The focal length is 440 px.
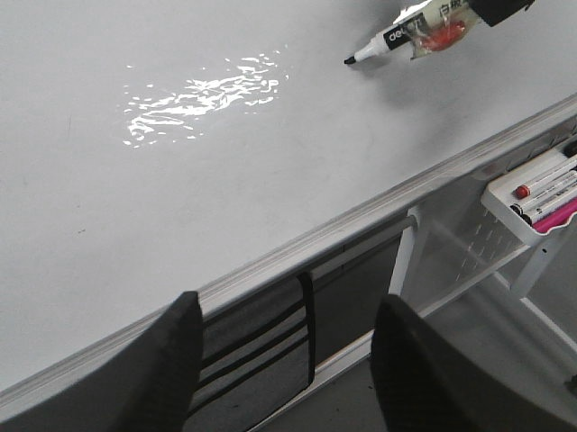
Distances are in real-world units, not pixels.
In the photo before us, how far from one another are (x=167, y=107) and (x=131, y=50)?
0.122 feet

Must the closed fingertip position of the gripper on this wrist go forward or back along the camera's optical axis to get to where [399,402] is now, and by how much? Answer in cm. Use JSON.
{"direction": "back", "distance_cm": 2.3}

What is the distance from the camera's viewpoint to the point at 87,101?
255 mm

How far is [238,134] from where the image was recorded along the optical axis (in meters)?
0.293

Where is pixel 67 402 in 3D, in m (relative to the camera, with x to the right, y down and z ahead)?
(-0.033, 0.030, 0.066)

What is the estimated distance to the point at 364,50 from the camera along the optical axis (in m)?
0.313

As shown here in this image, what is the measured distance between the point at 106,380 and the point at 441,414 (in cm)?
5.4

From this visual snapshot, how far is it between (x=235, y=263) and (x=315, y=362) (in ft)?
1.119

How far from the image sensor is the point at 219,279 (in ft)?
0.989

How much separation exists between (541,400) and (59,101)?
115.2 cm

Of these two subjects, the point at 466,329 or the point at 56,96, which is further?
the point at 466,329

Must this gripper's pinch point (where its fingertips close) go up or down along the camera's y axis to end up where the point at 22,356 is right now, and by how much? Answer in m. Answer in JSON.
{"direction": "down", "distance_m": 0.059}

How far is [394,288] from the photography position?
23.28 inches

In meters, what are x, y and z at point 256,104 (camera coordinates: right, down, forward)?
(-0.022, -0.062, 0.295)

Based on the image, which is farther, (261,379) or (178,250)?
(261,379)

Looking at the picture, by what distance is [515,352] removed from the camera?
42.85 inches

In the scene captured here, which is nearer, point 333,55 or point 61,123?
point 61,123

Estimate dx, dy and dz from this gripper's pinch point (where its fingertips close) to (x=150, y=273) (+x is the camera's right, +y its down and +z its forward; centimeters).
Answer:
(-8.7, 1.4, 16.5)

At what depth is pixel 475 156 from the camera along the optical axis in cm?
37.2

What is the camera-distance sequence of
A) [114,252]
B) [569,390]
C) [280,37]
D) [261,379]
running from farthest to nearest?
[569,390] → [261,379] → [280,37] → [114,252]

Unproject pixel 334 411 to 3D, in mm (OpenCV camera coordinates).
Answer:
(101, 481, 1007)

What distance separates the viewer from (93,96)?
0.256 metres

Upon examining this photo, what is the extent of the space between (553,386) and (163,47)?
115.0cm

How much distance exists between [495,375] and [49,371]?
1.053m

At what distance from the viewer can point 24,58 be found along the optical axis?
24.1 cm

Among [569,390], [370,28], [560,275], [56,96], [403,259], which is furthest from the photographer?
[560,275]

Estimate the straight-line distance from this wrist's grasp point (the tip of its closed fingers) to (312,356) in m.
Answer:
0.463
